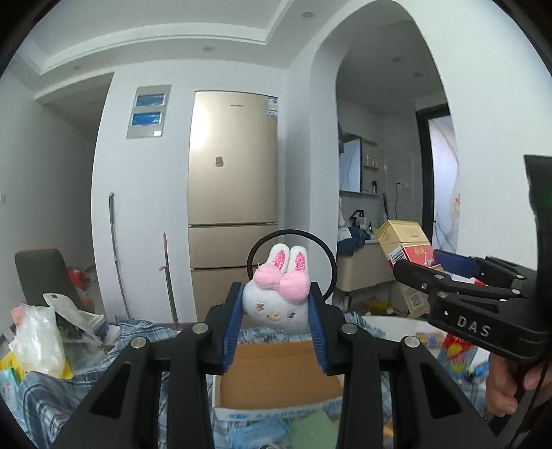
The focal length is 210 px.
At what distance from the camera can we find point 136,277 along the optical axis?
1.456 meters

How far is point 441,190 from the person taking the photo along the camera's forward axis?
151.1 centimetres

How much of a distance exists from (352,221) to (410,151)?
1.011 m

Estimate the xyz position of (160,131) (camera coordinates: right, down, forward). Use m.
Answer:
(-0.930, -0.814, 1.383)

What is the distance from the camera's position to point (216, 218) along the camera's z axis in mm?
1149

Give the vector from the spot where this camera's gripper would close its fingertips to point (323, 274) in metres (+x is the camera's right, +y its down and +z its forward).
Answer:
(0.349, 0.267, 1.387)

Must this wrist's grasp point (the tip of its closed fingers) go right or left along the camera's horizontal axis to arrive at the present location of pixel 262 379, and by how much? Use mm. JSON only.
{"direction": "left", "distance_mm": 28}

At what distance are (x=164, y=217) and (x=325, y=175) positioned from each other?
1250 millimetres

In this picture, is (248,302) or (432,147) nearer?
(248,302)

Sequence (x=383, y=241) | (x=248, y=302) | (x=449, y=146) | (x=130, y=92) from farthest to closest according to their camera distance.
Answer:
(x=449, y=146) > (x=130, y=92) > (x=383, y=241) > (x=248, y=302)

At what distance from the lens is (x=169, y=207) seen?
4.914 feet

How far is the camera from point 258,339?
478mm

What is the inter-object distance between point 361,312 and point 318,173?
1.499 m

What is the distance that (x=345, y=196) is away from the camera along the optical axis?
1.997 meters

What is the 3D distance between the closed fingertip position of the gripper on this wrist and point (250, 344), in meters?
0.358

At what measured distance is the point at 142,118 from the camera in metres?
1.305

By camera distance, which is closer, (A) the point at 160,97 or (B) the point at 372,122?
(A) the point at 160,97

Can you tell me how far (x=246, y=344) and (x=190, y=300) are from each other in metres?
1.424

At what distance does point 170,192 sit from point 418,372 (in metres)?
1.719

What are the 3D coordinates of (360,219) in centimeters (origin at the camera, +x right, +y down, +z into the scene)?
(82.4, -12.8, 195.3)

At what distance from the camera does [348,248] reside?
1.521 metres

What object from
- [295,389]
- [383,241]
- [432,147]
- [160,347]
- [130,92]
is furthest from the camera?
[432,147]

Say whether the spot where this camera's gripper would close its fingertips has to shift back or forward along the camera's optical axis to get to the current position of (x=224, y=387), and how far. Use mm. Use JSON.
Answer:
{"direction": "forward", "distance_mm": 186}

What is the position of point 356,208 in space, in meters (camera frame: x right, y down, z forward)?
(0.819, -0.254, 2.053)

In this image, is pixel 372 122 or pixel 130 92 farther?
pixel 372 122

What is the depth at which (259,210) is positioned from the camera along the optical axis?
1.226 metres
